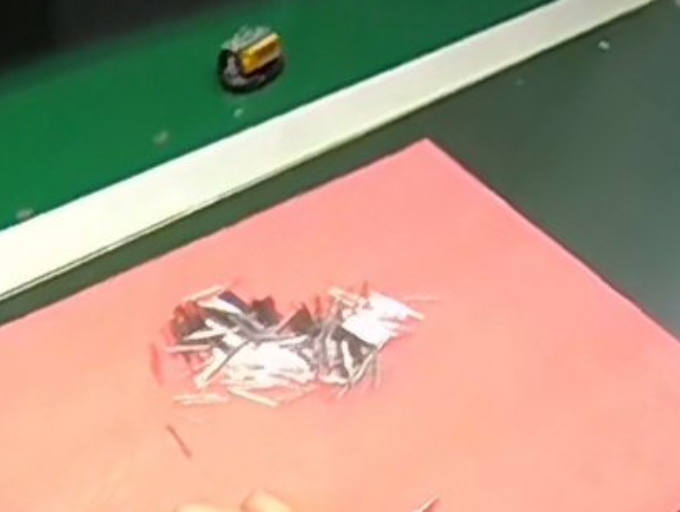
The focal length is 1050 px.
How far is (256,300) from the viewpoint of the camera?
1.771 feet

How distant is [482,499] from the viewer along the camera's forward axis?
481 millimetres

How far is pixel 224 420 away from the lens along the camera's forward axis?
1.589 feet

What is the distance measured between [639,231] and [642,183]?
0.063m

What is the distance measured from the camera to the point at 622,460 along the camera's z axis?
1.655 ft

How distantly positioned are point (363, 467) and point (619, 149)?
704 millimetres

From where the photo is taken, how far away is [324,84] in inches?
47.04

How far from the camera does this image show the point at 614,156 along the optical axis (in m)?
1.104

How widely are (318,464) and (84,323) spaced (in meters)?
0.133

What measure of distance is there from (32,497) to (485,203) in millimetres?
309

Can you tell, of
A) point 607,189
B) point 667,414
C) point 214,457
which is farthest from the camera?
point 607,189

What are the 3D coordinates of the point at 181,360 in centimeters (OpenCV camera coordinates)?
(-7.6, 5.0, 50.5)

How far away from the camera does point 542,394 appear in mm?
529

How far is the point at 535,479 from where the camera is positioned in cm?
49.5

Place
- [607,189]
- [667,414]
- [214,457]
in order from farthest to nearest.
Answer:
[607,189] > [667,414] > [214,457]

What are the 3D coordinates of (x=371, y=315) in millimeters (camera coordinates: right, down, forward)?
(17, 31, 548)

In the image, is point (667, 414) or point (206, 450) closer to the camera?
point (206, 450)

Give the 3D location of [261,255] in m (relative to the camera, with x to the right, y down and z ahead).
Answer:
(-0.042, 0.000, 0.562)

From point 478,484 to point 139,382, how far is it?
0.541 ft

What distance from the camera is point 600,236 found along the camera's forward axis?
118.9cm

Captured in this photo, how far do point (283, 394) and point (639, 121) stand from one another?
658mm

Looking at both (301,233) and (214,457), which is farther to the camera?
(301,233)

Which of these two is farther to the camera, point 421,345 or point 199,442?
point 421,345
